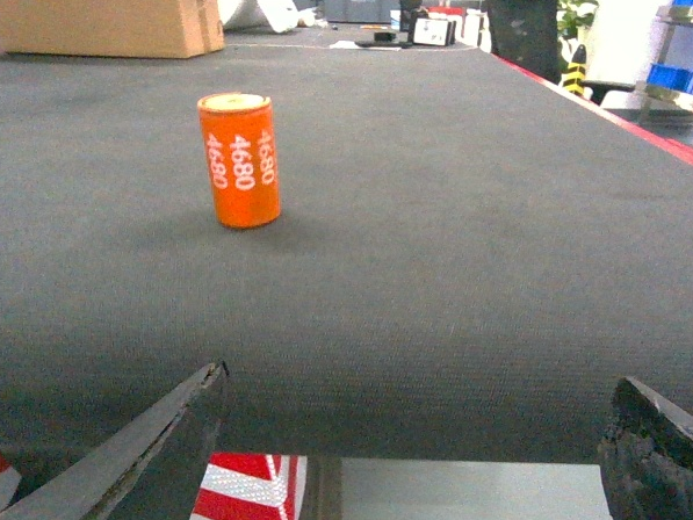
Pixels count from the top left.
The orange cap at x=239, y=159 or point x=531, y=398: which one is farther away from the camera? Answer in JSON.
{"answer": "orange cap at x=239, y=159"}
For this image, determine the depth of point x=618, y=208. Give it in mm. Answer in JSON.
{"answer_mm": 375}
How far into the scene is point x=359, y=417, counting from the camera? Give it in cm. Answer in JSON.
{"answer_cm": 23.6}
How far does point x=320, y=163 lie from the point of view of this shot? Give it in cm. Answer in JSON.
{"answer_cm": 47.2}
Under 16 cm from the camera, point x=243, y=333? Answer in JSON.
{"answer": false}
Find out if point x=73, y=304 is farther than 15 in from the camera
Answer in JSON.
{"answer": false}
